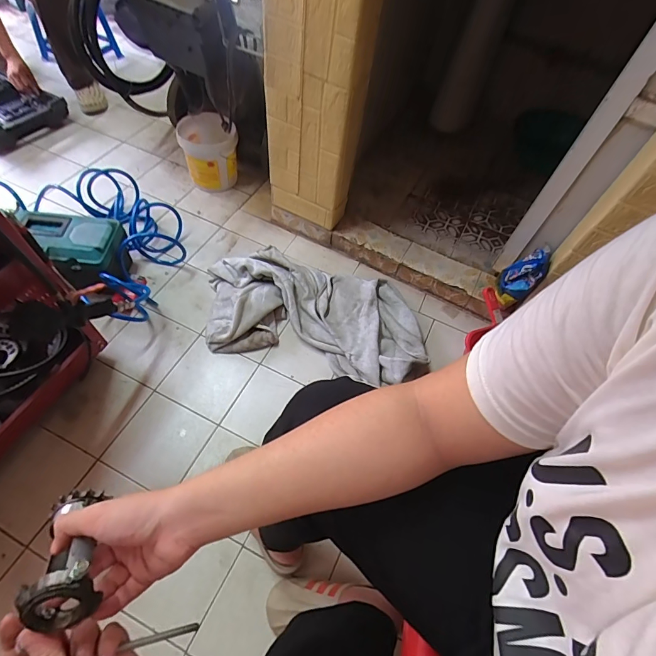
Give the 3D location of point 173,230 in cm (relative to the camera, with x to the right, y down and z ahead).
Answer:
(-55.5, -34.9, 137.7)

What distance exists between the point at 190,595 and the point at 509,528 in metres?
0.754

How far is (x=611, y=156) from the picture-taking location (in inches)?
36.64

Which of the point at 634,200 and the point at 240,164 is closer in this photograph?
the point at 634,200

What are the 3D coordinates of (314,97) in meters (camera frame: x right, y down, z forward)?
(-0.035, -0.593, 0.983)

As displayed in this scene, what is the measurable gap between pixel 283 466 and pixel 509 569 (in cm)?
20.1

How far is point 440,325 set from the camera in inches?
49.21

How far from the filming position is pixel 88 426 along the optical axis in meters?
0.965

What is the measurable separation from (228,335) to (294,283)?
263 millimetres

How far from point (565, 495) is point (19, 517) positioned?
1.078 metres

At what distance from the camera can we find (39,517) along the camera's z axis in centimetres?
85.1

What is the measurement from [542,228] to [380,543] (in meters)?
1.044

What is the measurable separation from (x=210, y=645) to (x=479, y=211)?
1.617 meters

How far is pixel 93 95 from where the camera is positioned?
1.759m

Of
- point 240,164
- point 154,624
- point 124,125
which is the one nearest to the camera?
point 154,624

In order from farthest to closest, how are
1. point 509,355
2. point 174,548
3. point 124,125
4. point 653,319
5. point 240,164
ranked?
1. point 124,125
2. point 240,164
3. point 174,548
4. point 509,355
5. point 653,319

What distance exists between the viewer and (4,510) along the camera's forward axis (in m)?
0.856

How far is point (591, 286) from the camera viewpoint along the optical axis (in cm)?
22.5

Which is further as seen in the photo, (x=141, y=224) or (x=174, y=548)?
(x=141, y=224)

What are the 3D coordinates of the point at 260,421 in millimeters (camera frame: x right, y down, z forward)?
(-177, 246, 1003)

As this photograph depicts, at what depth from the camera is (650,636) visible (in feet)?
0.536

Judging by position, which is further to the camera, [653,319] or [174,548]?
[174,548]

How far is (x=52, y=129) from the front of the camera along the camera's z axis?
165.8cm
